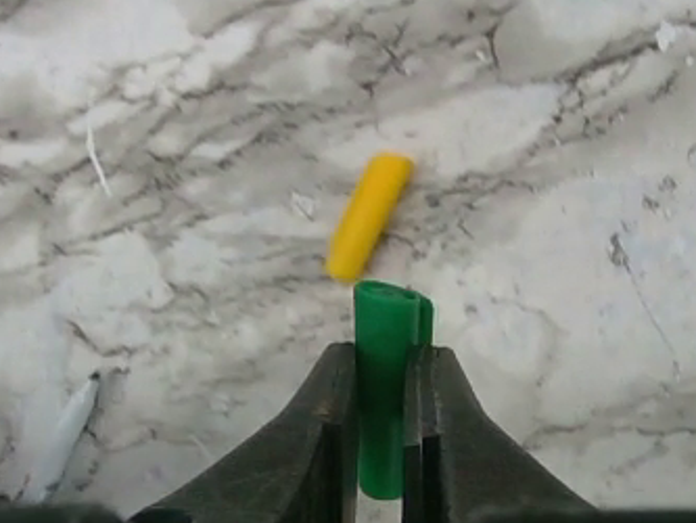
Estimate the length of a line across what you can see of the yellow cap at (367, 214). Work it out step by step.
Physical size ~ 4.2 cm
Endpoints: (335, 279), (398, 154)
Size in the image = sqrt((398 - 335)**2 + (279 - 154)**2) = 140 px
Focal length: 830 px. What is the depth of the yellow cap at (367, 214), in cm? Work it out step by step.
Distance from the camera = focal length * physical size / size in the image = 830 * 4.2 / 140 = 24.9 cm
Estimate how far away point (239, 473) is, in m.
0.09
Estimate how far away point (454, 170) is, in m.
0.25
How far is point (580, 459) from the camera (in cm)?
23.4
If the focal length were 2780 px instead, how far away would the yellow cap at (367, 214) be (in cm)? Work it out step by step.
Distance from the camera = focal length * physical size / size in the image = 2780 * 4.2 / 140 = 83.4 cm
